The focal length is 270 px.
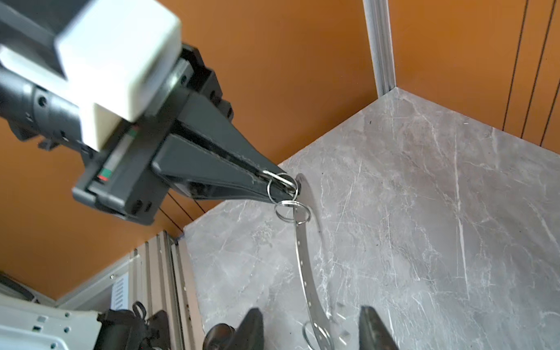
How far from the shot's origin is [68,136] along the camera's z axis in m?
0.178

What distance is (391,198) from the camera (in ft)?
1.756

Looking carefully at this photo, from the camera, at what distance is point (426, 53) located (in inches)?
24.15

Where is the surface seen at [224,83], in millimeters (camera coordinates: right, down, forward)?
(-120, -192, 622)

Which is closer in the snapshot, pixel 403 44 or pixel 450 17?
pixel 450 17

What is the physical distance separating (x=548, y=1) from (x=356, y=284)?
50.4cm

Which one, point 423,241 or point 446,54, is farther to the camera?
point 446,54

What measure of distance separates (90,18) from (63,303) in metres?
0.829

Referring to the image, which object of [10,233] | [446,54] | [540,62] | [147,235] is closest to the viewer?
[540,62]

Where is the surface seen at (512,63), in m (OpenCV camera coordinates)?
(0.422, -0.190, 0.446)

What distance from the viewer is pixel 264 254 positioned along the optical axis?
22.50 inches

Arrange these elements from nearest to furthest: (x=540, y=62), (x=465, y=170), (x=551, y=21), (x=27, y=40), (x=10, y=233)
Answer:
(x=27, y=40), (x=551, y=21), (x=540, y=62), (x=465, y=170), (x=10, y=233)

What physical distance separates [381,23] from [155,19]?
0.732 meters

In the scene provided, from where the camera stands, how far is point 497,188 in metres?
0.459

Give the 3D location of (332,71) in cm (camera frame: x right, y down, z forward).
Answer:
(14.1, -25.8, 71.0)

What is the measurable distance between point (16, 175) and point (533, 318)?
86.8 centimetres

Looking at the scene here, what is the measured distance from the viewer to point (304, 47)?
65.1 cm

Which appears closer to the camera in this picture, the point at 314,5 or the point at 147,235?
the point at 314,5

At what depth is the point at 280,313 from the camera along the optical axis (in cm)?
47.7

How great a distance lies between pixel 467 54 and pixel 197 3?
547mm

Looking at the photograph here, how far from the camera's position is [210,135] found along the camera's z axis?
0.525 feet

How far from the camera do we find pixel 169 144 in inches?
6.03

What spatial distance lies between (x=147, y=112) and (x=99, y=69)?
79 mm
